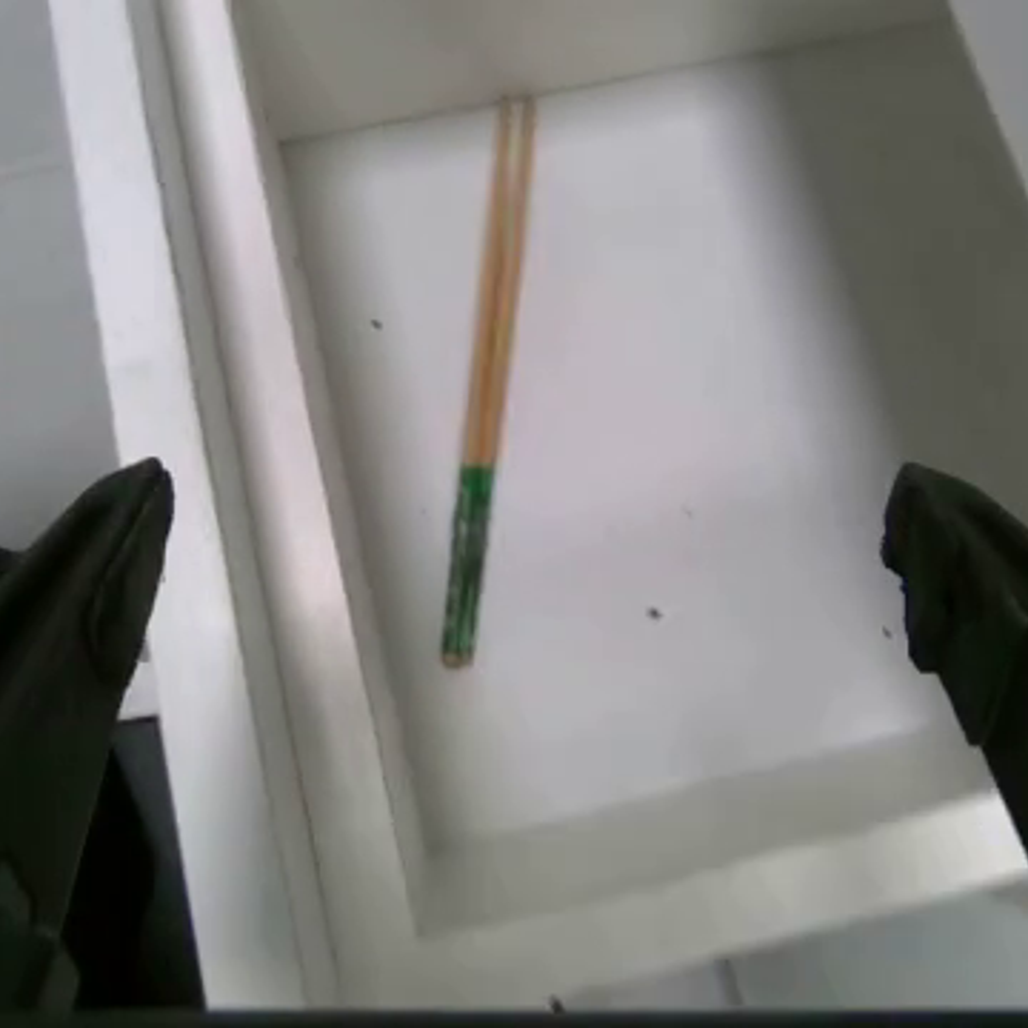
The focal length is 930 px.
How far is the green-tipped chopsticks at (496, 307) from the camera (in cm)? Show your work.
Actual size ~ 23.6 cm
Endpoints: (457, 667), (519, 99)
Apparent size = sqrt((519 - 457)**2 + (667 - 99)**2) = 571 px
Depth = focal length * actual size / apparent size = 930 * 23.6 / 571 = 38.4 cm
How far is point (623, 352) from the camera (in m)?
0.367
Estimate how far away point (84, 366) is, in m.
0.771
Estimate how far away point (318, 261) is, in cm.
37.6
